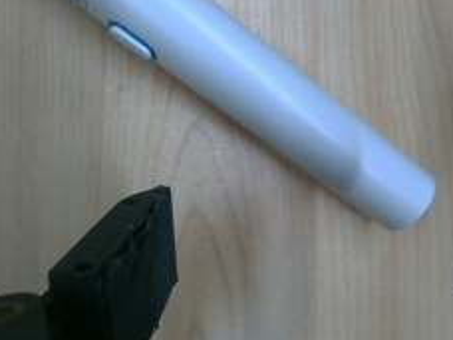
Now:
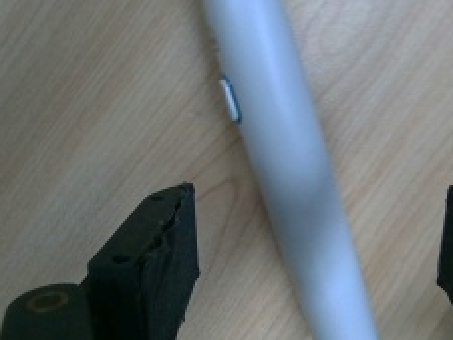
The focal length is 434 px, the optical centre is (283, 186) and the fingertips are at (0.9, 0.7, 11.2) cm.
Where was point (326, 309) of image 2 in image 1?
[371, 184]
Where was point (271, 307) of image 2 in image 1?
[318, 223]
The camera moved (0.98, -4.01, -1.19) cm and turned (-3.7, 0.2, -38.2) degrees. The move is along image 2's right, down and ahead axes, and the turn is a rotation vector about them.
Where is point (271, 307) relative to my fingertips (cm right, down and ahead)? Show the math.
In image 1: (318, 223)
Lens distortion: small
With the camera's turn undone = (318, 223) rotated by (3.7, -0.2, 38.2) degrees = (295, 210)
Parallax in y = 210 - 307 = -97 px
Pixels from centre = 210 - 186 = 24 px
Depth = (focal length * move down - pixels from centre * move ahead) / parallax = (434 * (-4.01) - 24 * (-1.19)) / (-97) = (-1740.34 - (-28.56)) / (-97) = -1711.78 / (-97) = 17.6 cm
Right of the camera = (x - centre x) * depth / focal length = (271 - 283) * 17.6 / 434 = -0.5 cm
Down from the camera = (y - centre y) * depth / focal length = (307 - 186) * 17.6 / 434 = 4.9 cm
Offset = (right, down, depth) - fingertips = (-0.5, 4.9, 17.6) - (0.9, 0.7, 11.2) = (-1.4, 4.2, 6.4) cm
Would the fingertips close on that exact spot? no
